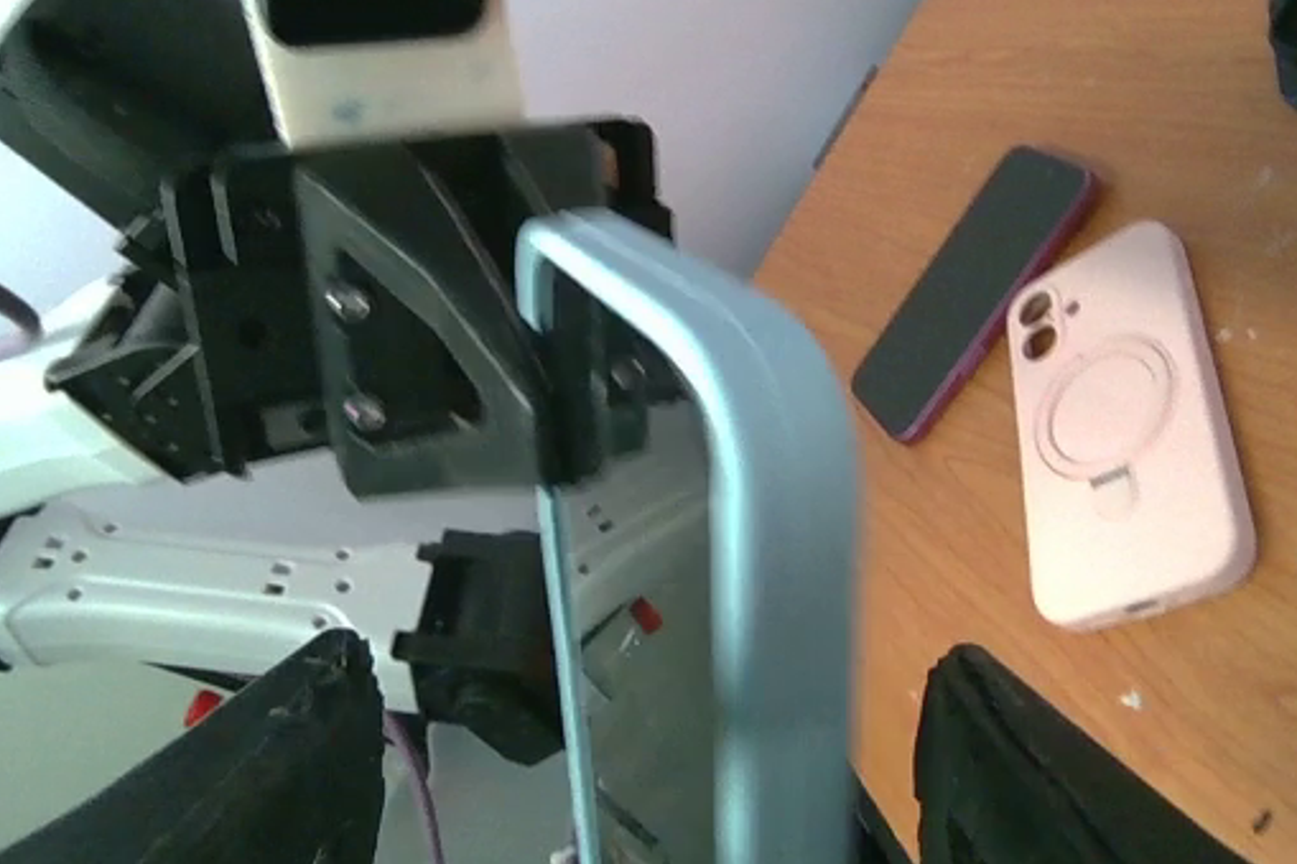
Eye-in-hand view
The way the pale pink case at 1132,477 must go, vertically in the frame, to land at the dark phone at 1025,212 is up.
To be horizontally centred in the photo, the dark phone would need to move left.
